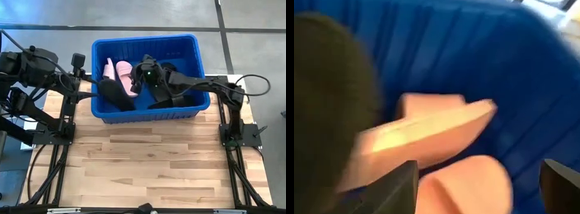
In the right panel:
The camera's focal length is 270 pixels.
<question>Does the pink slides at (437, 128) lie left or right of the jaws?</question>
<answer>left</answer>
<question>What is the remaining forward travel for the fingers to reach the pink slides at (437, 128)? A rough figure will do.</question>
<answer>141 mm</answer>
